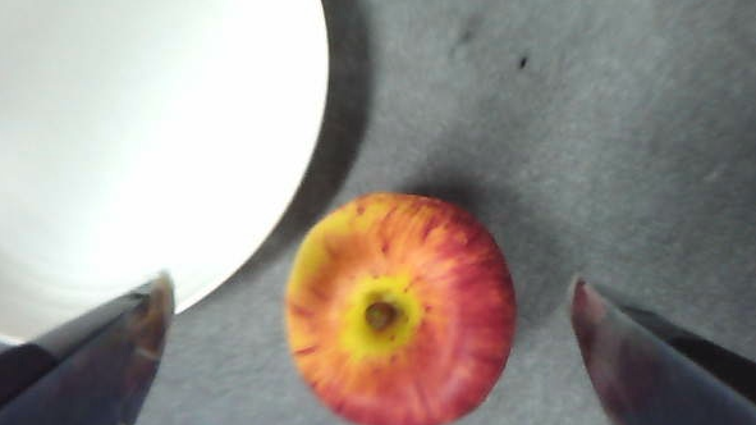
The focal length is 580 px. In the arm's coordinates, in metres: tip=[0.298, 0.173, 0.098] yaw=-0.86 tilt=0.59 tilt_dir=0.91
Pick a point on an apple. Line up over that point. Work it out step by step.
Apple: pixel (401, 312)
Spot straight below the gripper: (386, 292)
Gap right in the image ≈ 0.003 m
Gap up in the image ≈ -0.005 m
Image right, in the arm's axes = (cos(yaw), sin(yaw)) = (cos(-0.86), sin(-0.86)) = (0.652, -0.758)
Image up, in the arm's axes = (-sin(yaw), cos(yaw)) = (0.758, 0.652)
Move = gap right × image right + gap up × image up = 0.003 × (0.652, -0.758) + (-0.005) × (0.758, 0.652) = (-0.002, -0.006) m
Goal = tip + move = (0.298, 0.173) + (-0.002, -0.006) = (0.296, 0.167) m
Length of the move = √((-0.002)² + (-0.006)²) = 0.006 m
Lined up before moving (within 0.02 m)? 0.006 < 0.02, so yes
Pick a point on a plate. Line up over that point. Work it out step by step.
Plate: pixel (117, 91)
Spot straight below the gripper: (386, 292)
Gap right in the image ≈ -0.123 m
Gap up in the image ≈ 0.084 m
Image right, in the arm's axes = (cos(yaw), sin(yaw)) = (cos(-0.86), sin(-0.86)) = (0.652, -0.758)
Image up, in the arm's axes = (-sin(yaw), cos(yaw)) = (0.758, 0.652)
Move = gap right × image right + gap up × image up = -0.123 × (0.652, -0.758) + 0.084 × (0.758, 0.652) = (-0.017, 0.148) m
Goal = tip + move = (0.298, 0.173) + (-0.017, 0.148) = (0.281, 0.321) m
Length of the move = √((-0.017)² + 0.148²) = 0.149 m
Lined up before moving (within 0.02 m)? 0.149 ≥ 0.02, so no
